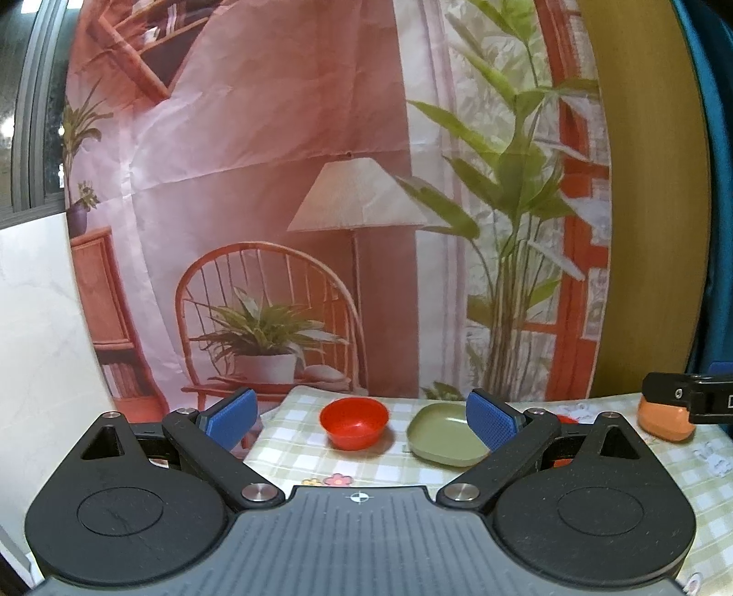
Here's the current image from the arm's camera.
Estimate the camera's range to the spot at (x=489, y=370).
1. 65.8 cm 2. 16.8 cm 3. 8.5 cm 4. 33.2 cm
1. 65.8 cm
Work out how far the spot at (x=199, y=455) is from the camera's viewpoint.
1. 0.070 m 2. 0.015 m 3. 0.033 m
1. 0.070 m
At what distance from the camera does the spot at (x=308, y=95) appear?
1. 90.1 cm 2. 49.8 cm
2. 49.8 cm
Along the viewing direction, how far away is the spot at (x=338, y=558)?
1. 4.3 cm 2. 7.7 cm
1. 4.3 cm
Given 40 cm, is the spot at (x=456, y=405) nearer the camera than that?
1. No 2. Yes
1. No
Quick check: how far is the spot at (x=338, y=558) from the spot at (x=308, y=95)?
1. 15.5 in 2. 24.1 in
2. 24.1 in
